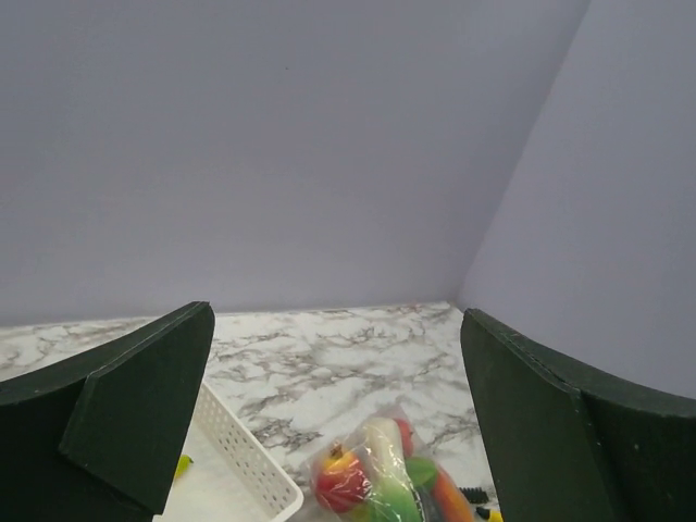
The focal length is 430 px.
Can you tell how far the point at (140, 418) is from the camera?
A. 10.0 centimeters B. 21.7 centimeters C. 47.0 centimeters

A

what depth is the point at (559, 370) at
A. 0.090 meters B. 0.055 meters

A

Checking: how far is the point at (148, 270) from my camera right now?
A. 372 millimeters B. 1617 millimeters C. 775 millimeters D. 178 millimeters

C

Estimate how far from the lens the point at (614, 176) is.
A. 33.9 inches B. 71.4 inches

A

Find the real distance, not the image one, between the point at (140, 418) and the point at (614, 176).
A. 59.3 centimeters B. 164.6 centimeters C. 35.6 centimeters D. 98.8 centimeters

D

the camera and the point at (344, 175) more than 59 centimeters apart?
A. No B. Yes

B

